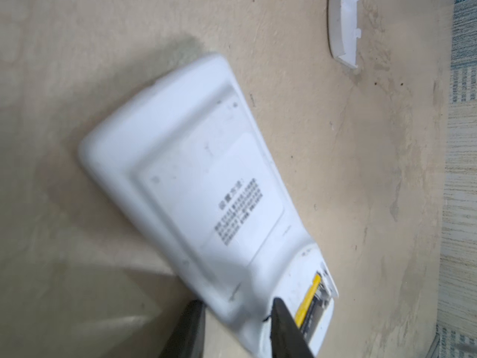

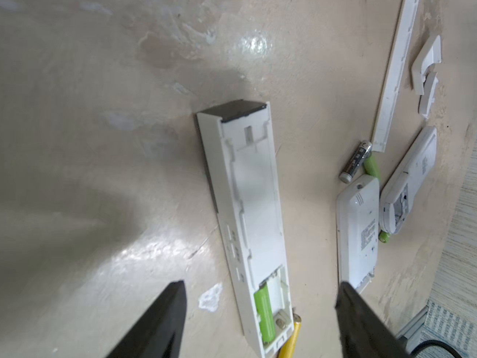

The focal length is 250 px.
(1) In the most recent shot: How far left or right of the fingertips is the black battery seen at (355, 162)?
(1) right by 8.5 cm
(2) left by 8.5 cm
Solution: 1
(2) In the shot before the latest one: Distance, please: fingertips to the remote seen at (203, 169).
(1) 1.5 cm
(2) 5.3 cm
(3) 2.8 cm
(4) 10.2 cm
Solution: 2
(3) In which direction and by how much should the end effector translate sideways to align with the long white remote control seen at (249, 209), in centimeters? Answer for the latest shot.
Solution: left by 0.4 cm
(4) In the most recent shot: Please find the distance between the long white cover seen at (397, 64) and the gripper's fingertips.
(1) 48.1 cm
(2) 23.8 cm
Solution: 2
